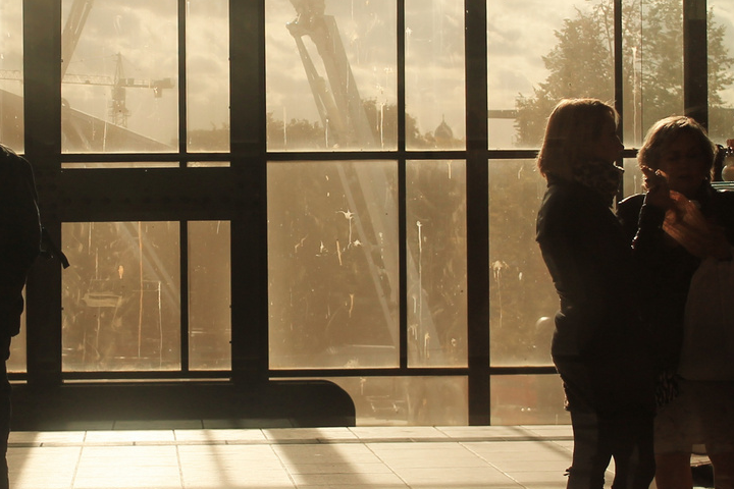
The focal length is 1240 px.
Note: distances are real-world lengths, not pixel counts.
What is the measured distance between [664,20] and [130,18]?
11.9ft

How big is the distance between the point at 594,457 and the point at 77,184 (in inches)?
199

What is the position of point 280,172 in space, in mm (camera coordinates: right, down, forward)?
(-590, -491, 8441)

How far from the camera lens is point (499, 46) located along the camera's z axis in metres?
8.60

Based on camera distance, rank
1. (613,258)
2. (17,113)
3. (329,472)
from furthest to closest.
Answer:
(17,113) > (329,472) > (613,258)

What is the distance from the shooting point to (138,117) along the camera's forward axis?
8248 mm

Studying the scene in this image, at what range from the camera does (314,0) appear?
27.6 ft

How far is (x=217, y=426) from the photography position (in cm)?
813

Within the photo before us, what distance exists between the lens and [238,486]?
6.04m

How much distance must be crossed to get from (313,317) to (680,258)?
14.1 ft

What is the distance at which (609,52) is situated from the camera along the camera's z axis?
8.71 m

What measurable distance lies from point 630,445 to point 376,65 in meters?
5.01

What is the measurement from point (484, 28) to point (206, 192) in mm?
2189

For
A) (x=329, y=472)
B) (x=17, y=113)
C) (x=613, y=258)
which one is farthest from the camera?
(x=17, y=113)

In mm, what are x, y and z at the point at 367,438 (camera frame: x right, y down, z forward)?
(-8, 1155, 7488)

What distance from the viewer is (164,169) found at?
820cm

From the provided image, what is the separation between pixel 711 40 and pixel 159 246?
13.1 feet

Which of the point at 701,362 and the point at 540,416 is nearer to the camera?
the point at 701,362

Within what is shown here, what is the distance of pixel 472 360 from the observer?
856 centimetres

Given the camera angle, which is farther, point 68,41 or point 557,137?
point 68,41

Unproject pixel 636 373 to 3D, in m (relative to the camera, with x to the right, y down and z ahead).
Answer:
(0.80, 0.38, 3.88)

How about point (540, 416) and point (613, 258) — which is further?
point (540, 416)

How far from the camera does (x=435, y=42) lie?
28.0ft
